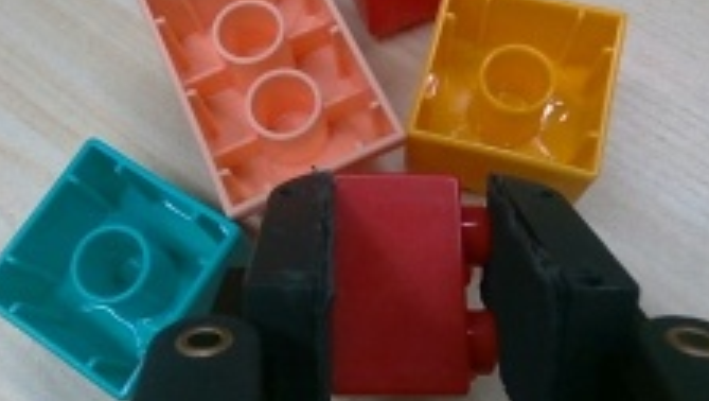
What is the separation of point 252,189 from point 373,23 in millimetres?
44

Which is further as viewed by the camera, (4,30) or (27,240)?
(4,30)

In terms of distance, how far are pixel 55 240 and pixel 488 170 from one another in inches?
3.00

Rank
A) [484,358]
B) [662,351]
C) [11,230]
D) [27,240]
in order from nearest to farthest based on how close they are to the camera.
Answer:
[662,351] < [484,358] < [27,240] < [11,230]

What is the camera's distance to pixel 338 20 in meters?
0.12

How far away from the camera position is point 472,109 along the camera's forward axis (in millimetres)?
124

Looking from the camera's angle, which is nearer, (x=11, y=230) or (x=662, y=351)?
(x=662, y=351)

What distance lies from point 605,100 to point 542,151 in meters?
0.01

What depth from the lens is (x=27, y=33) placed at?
0.15 metres

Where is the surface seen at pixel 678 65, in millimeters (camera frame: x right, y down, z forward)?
(66, -28, 140)

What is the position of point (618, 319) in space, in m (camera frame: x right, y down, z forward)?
(0.027, 0.012, 0.071)

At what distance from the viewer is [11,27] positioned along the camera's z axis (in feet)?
0.50

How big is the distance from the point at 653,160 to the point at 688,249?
0.02 meters

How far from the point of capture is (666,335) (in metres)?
0.07

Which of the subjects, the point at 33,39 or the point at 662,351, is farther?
the point at 33,39

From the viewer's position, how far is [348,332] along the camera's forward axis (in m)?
0.09

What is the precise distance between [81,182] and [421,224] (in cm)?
6.2

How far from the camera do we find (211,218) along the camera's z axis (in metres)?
0.11

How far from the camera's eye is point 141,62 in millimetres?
148

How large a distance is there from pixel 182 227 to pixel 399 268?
49mm

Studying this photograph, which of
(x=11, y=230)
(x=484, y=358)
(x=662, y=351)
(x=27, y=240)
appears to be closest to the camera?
(x=662, y=351)

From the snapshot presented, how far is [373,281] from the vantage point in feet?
0.29

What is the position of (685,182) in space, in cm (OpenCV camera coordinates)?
(6.4, -0.3, 13.3)
